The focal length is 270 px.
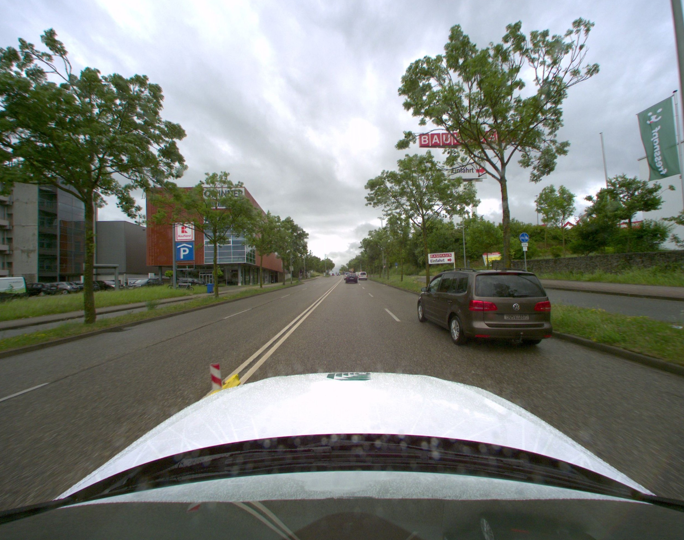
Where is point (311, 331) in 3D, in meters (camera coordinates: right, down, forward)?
(-0.80, 1.62, 7.09)

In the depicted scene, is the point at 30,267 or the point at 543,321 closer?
the point at 543,321

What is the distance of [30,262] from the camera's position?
48058 millimetres

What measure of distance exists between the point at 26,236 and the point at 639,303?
76941mm

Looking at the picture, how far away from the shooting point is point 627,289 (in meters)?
10.3

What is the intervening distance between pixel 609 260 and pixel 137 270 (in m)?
76.8

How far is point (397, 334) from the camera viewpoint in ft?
21.4

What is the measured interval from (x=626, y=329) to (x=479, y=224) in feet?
89.1

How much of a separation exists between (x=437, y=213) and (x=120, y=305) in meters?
23.2

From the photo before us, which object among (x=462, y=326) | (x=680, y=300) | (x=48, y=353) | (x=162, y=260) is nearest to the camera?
(x=462, y=326)

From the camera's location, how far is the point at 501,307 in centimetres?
443

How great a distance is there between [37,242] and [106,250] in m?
9.61

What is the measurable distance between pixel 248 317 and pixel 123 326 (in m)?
4.38

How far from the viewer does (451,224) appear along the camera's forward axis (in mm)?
52955

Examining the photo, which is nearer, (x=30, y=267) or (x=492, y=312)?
(x=492, y=312)

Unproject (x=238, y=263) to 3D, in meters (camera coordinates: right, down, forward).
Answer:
(-18.72, -1.14, 48.59)

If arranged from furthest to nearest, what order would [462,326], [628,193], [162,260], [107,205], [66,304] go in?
[162,260] > [66,304] > [628,193] > [107,205] > [462,326]

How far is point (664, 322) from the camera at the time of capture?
16.9 ft

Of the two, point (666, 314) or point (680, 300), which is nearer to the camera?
point (666, 314)

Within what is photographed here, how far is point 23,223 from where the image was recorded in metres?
48.3

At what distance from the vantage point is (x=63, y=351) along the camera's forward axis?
259 inches

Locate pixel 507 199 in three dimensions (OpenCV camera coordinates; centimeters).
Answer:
(595, -248, 952)

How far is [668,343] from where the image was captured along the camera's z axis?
4.39 m
